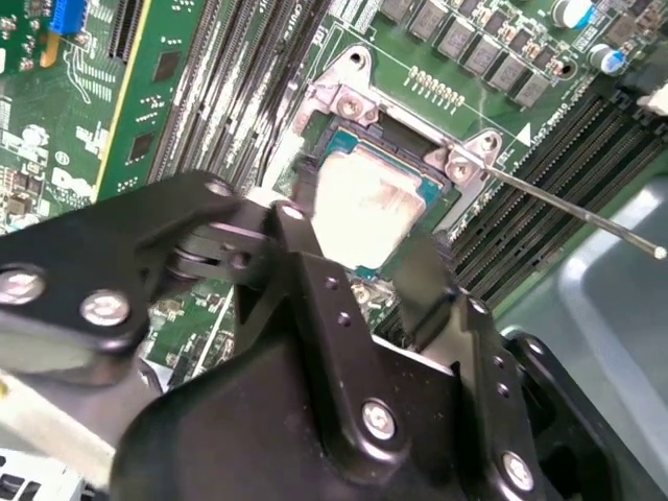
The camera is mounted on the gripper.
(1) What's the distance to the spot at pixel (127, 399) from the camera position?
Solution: 6.1 centimetres.
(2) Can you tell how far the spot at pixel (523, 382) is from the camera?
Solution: 10.5 centimetres.
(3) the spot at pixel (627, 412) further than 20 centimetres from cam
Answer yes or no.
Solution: No.
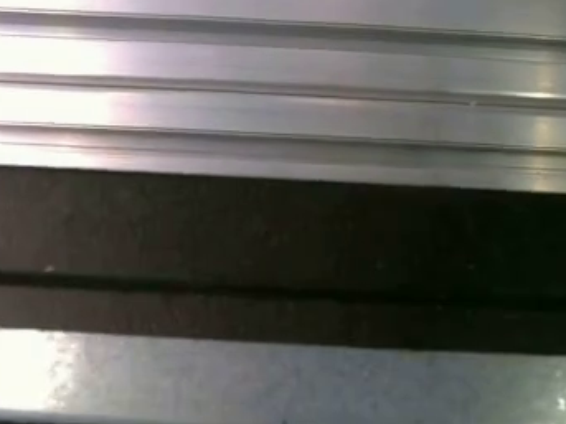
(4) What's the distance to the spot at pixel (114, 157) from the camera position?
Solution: 23.4 centimetres.
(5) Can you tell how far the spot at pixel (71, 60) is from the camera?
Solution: 23.5 centimetres.
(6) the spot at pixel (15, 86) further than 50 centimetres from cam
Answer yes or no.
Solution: No.
